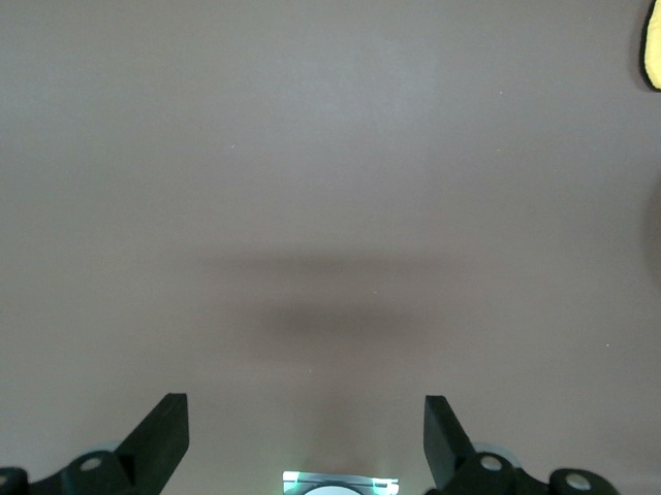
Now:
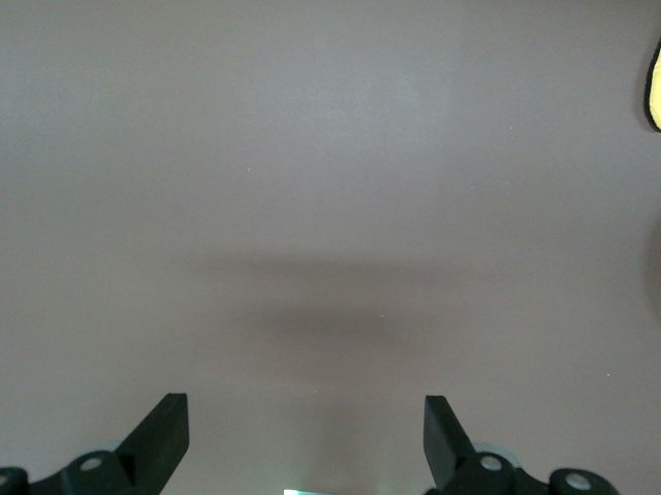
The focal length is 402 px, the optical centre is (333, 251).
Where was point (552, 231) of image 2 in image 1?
[546, 199]
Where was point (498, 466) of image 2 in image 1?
on the gripper
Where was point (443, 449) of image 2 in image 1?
on the gripper
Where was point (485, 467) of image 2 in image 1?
on the gripper
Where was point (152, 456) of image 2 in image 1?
on the gripper
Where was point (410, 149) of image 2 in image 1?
[397, 118]
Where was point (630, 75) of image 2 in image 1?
[624, 32]
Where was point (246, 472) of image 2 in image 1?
[244, 454]
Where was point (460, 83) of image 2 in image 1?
[446, 47]
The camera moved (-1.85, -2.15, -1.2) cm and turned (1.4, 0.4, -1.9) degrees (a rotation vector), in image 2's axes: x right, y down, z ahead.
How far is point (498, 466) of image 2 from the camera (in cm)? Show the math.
Same point in image 1: it moves with the camera, so can't triangulate
Estimated depth ≈ 10.2 cm
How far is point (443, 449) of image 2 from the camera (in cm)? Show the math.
Same point in image 1: it moves with the camera, so can't triangulate
Estimated depth ≈ 12.2 cm
